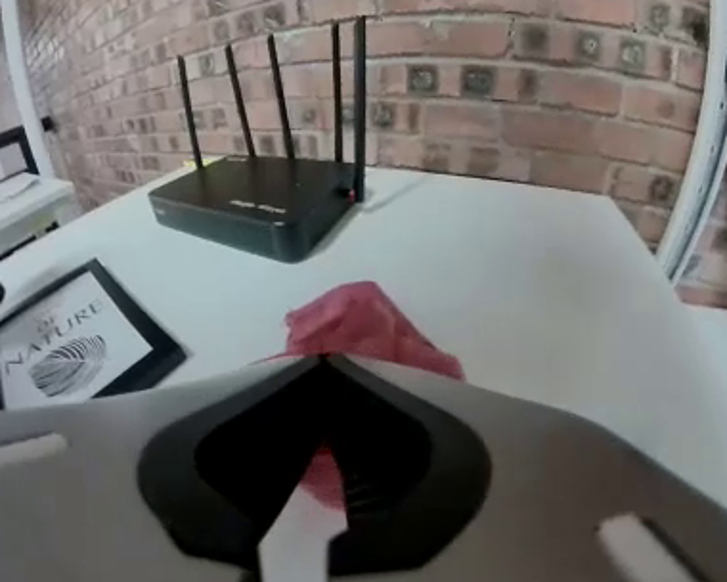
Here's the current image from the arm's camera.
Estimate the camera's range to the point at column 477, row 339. 20.7 centimeters.
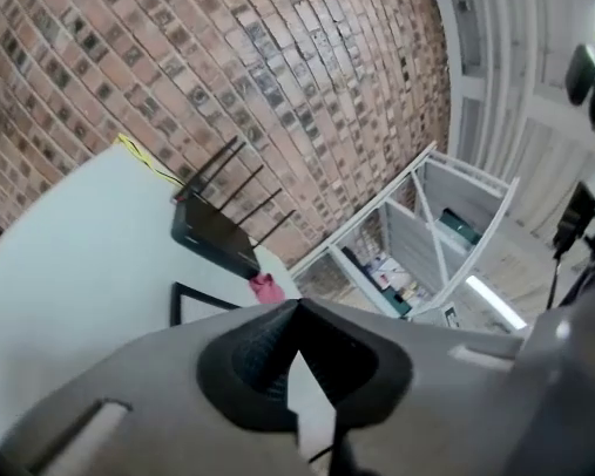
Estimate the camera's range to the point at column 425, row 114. 80.3 centimeters.
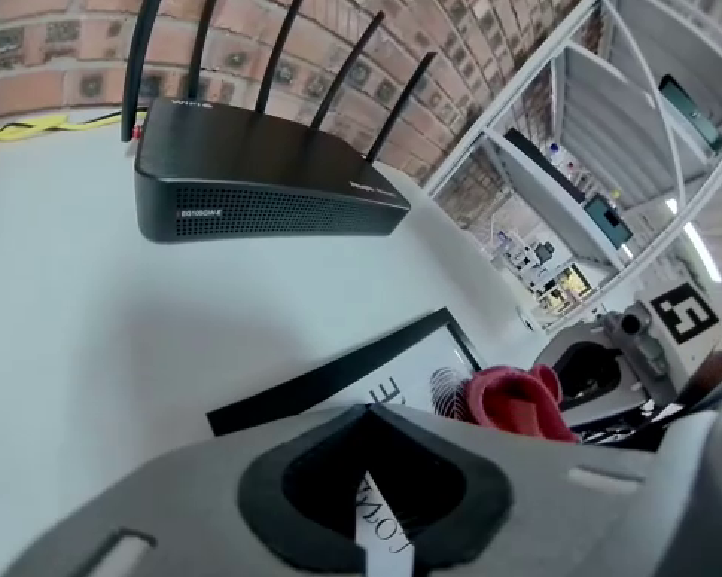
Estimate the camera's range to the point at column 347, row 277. 18.4 centimeters.
